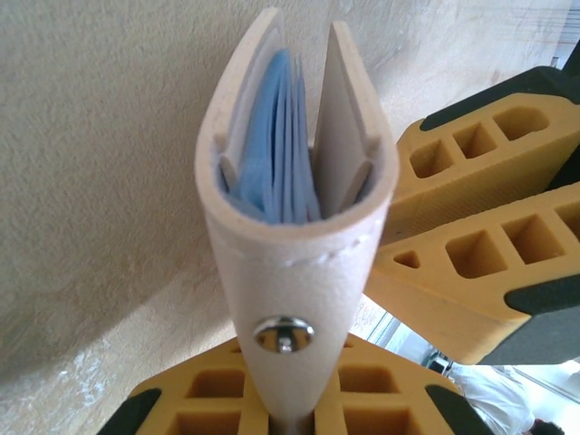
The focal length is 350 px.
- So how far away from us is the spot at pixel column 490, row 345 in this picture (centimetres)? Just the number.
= 8.1
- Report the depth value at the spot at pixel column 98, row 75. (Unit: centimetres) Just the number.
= 6.8
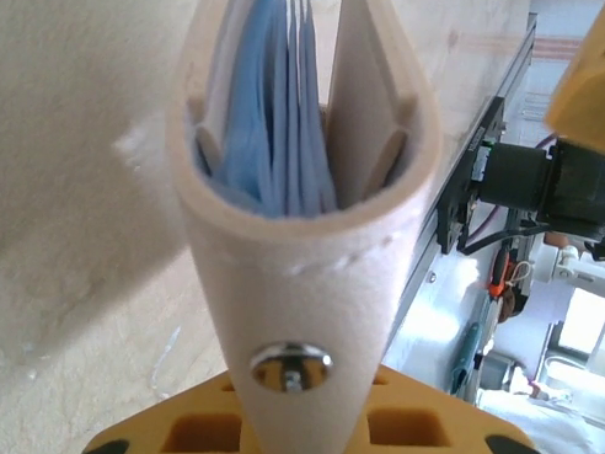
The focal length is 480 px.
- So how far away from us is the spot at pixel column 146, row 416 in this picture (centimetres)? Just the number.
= 7.2
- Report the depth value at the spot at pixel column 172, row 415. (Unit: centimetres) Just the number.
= 7.3
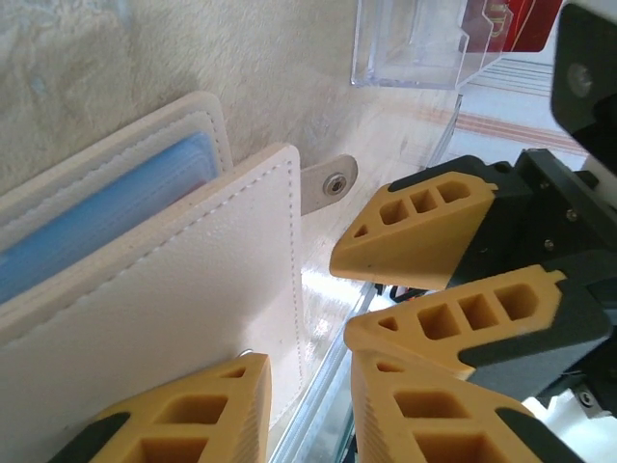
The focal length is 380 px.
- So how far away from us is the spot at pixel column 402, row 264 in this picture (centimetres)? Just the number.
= 15.4
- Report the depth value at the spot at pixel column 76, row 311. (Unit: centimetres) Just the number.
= 5.4
